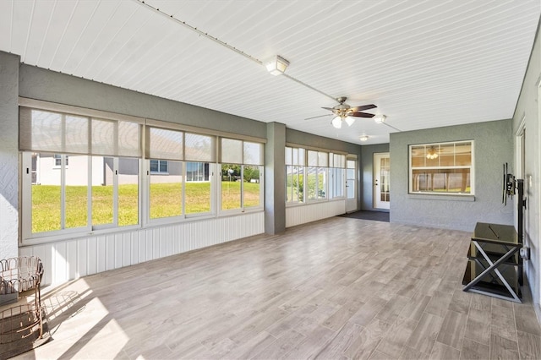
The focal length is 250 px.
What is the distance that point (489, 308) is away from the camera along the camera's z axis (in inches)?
107

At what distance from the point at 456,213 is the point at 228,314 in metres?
6.69

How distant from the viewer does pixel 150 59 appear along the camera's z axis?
296 centimetres

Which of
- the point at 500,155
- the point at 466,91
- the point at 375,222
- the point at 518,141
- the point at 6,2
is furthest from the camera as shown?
the point at 375,222

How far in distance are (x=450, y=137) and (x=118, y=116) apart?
25.2 ft

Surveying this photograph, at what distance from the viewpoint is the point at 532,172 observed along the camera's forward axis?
9.66 ft

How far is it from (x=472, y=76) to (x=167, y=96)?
4614 millimetres

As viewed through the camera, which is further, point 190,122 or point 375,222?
point 375,222

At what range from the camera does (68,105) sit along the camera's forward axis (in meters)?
3.43

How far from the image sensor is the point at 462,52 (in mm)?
2740

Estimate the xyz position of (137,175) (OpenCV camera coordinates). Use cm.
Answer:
(-224, -8, 421)

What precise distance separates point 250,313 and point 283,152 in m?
4.53

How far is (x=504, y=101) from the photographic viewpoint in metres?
4.52

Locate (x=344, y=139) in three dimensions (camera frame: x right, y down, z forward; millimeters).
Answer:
(2636, -1461, 8906)

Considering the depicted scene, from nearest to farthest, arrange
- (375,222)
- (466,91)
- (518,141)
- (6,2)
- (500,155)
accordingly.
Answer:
(6,2), (466,91), (518,141), (500,155), (375,222)

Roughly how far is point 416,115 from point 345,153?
398 centimetres

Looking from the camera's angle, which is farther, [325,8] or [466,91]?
[466,91]

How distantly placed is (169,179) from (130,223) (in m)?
0.98

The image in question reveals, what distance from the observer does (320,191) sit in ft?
27.8

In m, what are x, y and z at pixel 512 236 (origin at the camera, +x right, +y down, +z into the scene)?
(3.13, 0.73, 3.23)

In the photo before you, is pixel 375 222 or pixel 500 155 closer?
pixel 500 155

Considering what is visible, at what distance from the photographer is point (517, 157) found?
5.08 meters

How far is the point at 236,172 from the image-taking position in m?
5.80
